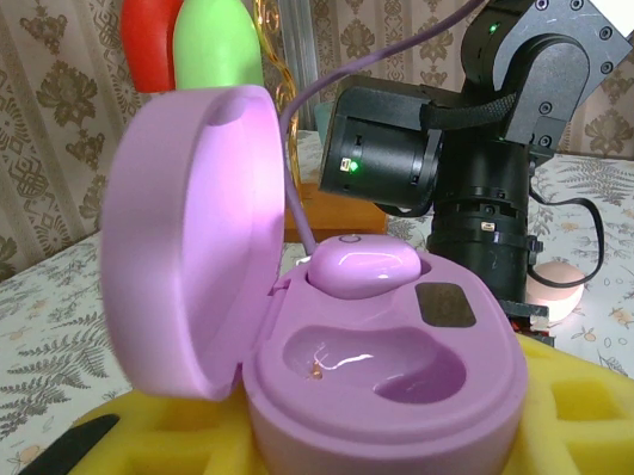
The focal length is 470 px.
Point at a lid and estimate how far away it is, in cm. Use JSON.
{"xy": [172, 173], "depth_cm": 4.5}
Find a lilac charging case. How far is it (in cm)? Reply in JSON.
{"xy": [400, 380], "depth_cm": 6.4}
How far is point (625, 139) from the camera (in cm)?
70.1
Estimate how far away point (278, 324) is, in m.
0.068
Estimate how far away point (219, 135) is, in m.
0.075
